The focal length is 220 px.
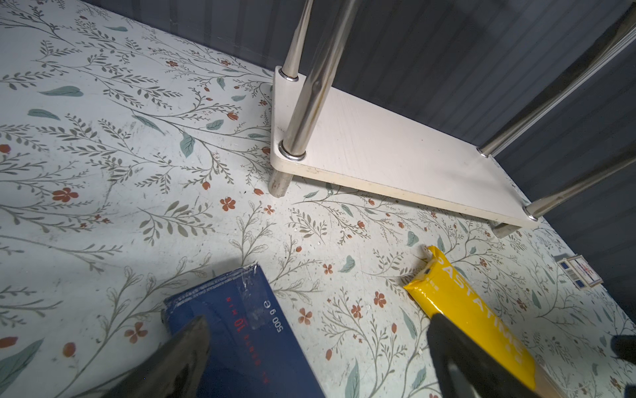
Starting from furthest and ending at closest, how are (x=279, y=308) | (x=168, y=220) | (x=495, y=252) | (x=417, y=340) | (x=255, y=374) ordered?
(x=495, y=252)
(x=417, y=340)
(x=168, y=220)
(x=279, y=308)
(x=255, y=374)

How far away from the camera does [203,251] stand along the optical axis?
207mm

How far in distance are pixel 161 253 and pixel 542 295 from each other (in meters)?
0.582

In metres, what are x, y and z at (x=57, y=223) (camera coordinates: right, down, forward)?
(-0.205, 0.018, 0.174)

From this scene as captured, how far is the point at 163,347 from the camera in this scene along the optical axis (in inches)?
2.89

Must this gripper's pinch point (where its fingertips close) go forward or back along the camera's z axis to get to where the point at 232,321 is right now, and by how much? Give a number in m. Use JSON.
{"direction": "forward", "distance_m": 0.058}

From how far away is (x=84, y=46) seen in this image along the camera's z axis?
0.290 m

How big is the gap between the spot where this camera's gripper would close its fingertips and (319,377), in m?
0.128

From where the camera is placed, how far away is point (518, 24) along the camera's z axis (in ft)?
1.690

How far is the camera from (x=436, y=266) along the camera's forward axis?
28.7 centimetres

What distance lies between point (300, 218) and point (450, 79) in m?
0.587

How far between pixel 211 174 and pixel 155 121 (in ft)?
0.314

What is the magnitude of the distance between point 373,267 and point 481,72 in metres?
0.625

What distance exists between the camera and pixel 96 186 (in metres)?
0.201

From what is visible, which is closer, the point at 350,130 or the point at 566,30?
the point at 350,130

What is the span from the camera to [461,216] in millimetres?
436

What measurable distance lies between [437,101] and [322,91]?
0.595 meters

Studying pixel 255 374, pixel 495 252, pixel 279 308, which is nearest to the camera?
pixel 255 374

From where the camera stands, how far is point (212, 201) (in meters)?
0.239

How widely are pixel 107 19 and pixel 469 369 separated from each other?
0.552 meters

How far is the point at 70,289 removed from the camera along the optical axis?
0.511 ft

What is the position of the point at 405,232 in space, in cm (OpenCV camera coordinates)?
(13.3, 4.8, 34.1)

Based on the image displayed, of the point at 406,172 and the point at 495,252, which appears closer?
the point at 406,172

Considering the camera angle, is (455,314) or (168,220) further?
(455,314)

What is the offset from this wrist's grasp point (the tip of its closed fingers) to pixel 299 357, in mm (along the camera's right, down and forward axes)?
(-13, 54, 64)

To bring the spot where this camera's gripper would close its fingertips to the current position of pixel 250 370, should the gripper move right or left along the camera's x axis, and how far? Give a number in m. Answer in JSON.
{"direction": "left", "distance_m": 0.042}

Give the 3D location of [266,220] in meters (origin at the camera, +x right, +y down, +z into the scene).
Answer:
(-0.059, 0.022, 0.254)
